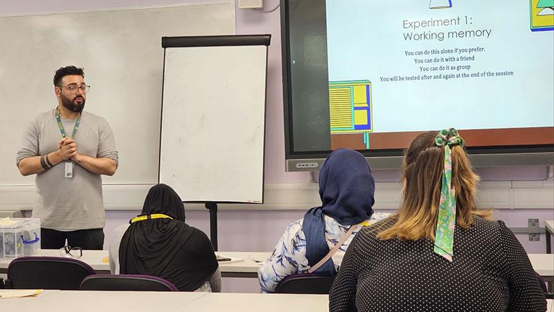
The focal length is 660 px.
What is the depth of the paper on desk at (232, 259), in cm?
342.4
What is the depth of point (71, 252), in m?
3.623
